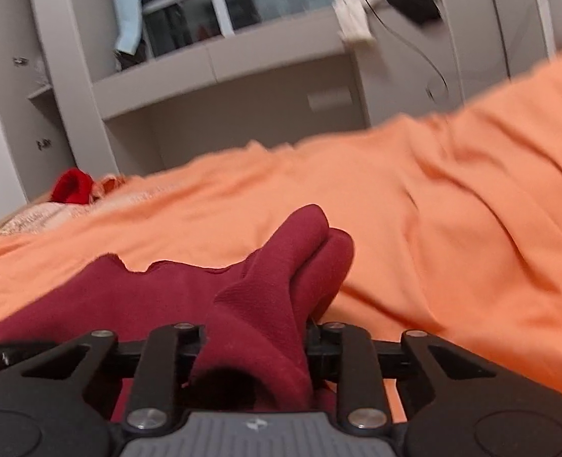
Prompt: Between the spot at 501,27 and the spot at 198,91, what's closest to the camera?
Response: The spot at 501,27

Prompt: Can you estimate how far the spot at 160,82 is from the spot at 501,27? Round it.
Response: 1.7 metres

Prompt: Looking at this photo, what's the depth of the spot at 411,147? Round it.
Response: 0.5 metres

Prompt: What depth would a depth sensor at the camera report for the spot at 197,38? Round it.
Response: 2.4 metres

Prompt: quick q: the spot at 160,82 farther from cam than the spot at 335,120? (Y/N)
Response: N

Prompt: How far are the spot at 197,38 and the spot at 411,147 from each other? Round it.
Response: 2.4 metres

